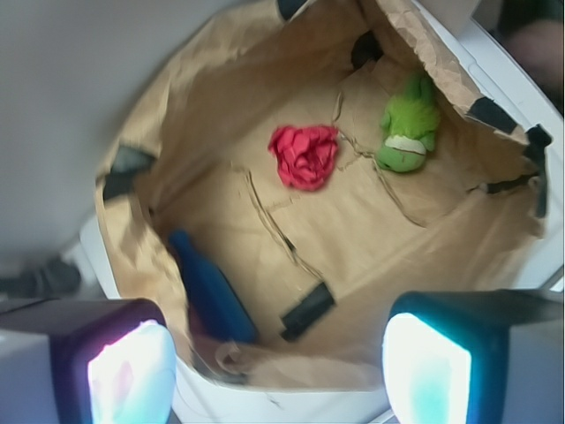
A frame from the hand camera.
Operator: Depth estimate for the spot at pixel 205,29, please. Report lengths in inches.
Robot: Estimated at 7.5 inches.
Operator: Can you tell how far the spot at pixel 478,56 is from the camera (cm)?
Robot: Approximately 25.0 centimeters.
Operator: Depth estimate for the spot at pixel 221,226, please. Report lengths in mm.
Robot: Its depth is about 266 millimeters.
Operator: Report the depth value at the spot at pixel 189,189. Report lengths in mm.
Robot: Around 273 millimeters.
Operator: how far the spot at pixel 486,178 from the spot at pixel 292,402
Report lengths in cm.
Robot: About 23.6 centimeters, straight-line.
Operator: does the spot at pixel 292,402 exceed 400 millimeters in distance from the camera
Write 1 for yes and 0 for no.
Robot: 0
